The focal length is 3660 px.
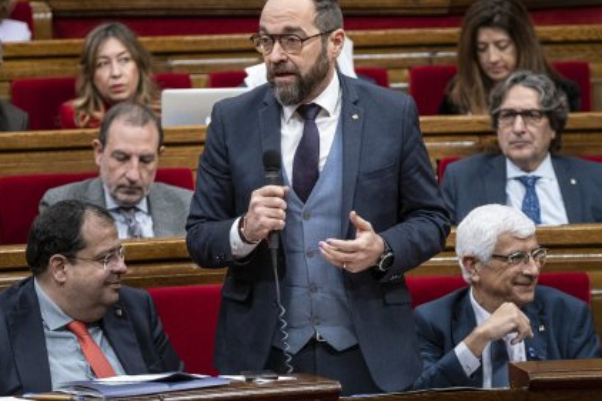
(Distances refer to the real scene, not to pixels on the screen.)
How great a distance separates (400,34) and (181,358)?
14.6 ft

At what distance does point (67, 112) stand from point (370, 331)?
4.14m

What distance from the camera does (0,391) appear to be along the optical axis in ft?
19.5

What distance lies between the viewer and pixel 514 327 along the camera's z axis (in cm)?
607

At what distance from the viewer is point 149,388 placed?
180 inches

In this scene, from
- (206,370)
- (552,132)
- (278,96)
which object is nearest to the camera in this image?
(278,96)

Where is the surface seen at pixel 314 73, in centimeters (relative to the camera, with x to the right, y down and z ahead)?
(2, -20, 564)

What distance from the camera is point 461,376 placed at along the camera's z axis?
6.13m

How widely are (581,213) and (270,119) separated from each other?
8.96ft

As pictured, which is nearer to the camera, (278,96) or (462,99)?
(278,96)

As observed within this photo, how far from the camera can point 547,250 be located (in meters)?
7.14

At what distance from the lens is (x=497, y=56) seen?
9.89 meters

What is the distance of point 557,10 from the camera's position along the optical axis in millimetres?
12695

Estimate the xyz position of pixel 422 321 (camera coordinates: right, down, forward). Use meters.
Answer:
(0.22, 0.22, 6.51)

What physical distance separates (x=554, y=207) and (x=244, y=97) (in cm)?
269

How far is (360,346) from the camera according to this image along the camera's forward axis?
5.62 metres

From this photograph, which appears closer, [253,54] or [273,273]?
[273,273]

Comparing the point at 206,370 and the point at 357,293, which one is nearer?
the point at 357,293

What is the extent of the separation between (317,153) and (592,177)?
2819mm

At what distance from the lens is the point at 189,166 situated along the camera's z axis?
28.6ft

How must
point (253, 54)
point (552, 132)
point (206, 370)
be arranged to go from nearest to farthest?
point (206, 370)
point (552, 132)
point (253, 54)

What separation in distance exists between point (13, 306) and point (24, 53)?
4.64m

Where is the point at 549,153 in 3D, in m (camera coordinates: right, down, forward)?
(0.58, -0.11, 8.58)
